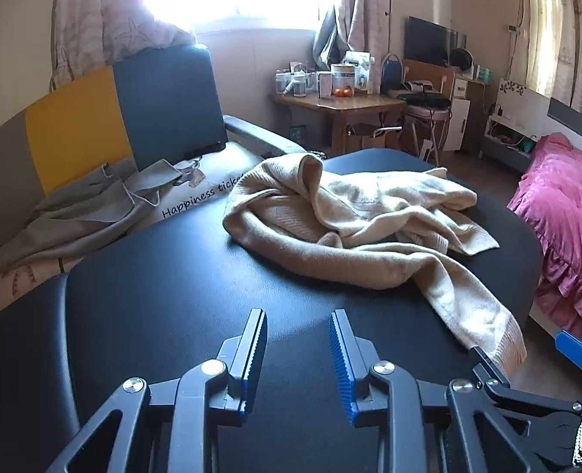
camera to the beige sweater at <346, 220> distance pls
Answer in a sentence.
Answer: In camera coordinates, the beige sweater at <346, 220> has a depth of 42.0 cm.
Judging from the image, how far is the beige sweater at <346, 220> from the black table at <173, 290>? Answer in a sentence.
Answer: The segment joining the beige sweater at <346, 220> and the black table at <173, 290> has a length of 29.0 cm.
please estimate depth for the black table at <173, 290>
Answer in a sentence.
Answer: The distance from the camera to the black table at <173, 290> comes out to 36.3 cm.
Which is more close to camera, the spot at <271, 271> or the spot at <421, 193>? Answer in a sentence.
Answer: In the comparison between the spot at <271, 271> and the spot at <421, 193>, the closer to the camera is the spot at <271, 271>.
